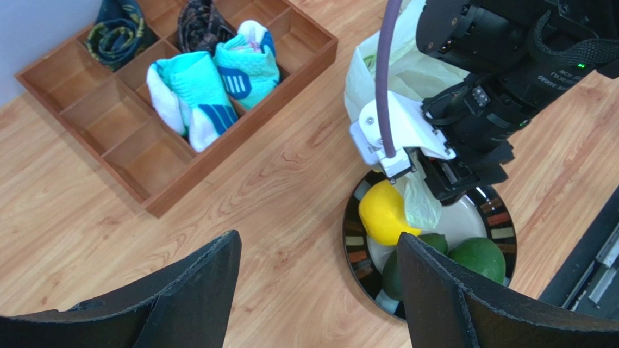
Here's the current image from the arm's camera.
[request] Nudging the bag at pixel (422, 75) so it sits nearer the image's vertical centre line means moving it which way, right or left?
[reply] left
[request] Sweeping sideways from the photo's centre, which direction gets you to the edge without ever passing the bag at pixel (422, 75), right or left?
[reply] left
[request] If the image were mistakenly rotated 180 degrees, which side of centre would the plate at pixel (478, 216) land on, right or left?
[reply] left
